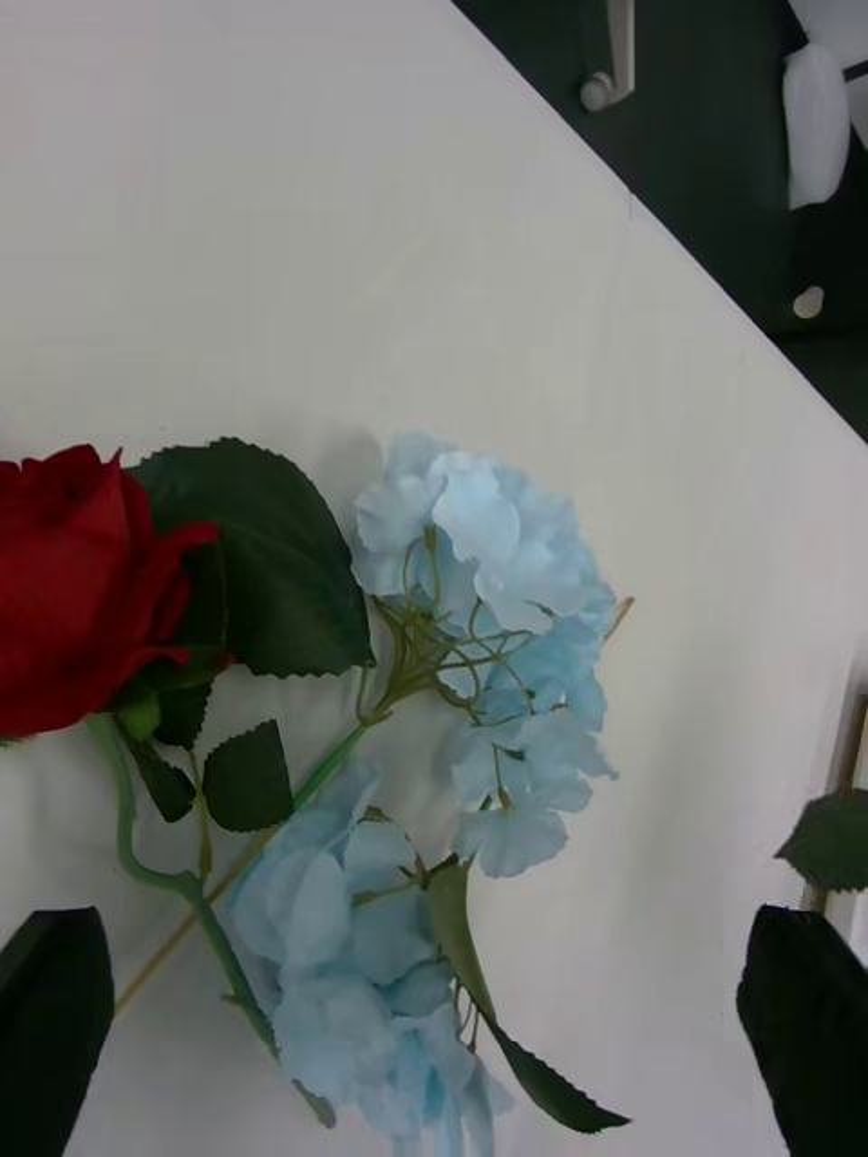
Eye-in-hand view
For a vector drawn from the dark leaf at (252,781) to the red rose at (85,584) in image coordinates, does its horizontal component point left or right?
Left
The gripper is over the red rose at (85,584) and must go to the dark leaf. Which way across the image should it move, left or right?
Right
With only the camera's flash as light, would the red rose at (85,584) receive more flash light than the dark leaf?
Yes
